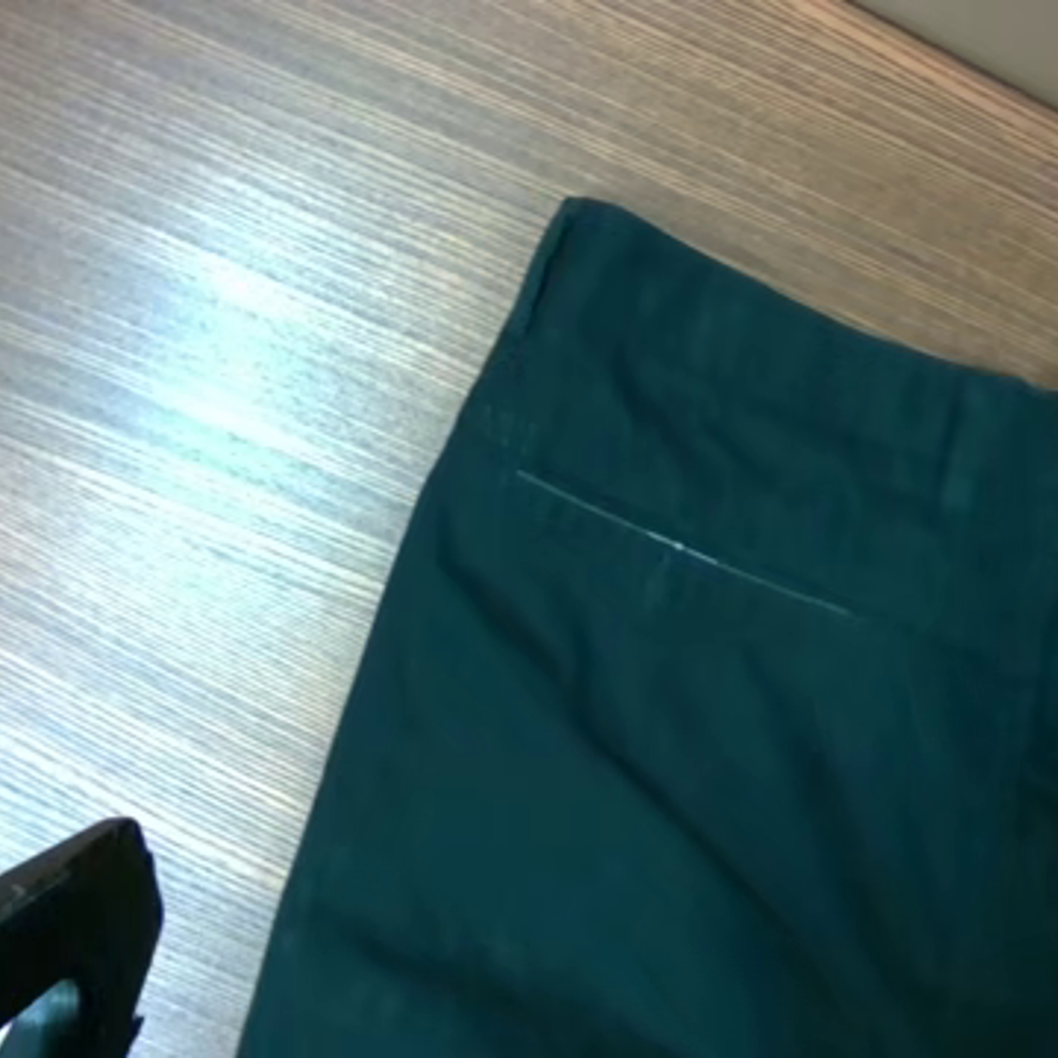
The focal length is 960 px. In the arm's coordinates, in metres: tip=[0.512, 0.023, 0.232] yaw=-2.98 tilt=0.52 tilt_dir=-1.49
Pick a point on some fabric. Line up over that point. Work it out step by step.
Fabric: at (853, 618)
Spot straight below the gripper: (590, 673)
Offset right in the image ≈ 0.092 m
Offset up in the image ≈ 0.019 m
Image right, in the arm's axes = (cos(yaw), sin(yaw)) = (cos(-2.98), sin(-2.98)) = (-0.987, -0.161)
Image up, in the arm's axes = (-sin(yaw), cos(yaw)) = (0.161, -0.987)
Move = offset right * image right + offset up * image up = 0.092 * (-0.987, -0.161) + 0.019 * (0.161, -0.987) = (-0.088, -0.034) m
Goal = tip + move = (0.512, 0.023) + (-0.088, -0.034) = (0.424, -0.011) m
Length of the move = sqrt((-0.088)^2 + (-0.034)^2) = 0.094 m
Lined up before moving (within 0.02 m)? 0.094 >= 0.02, so no
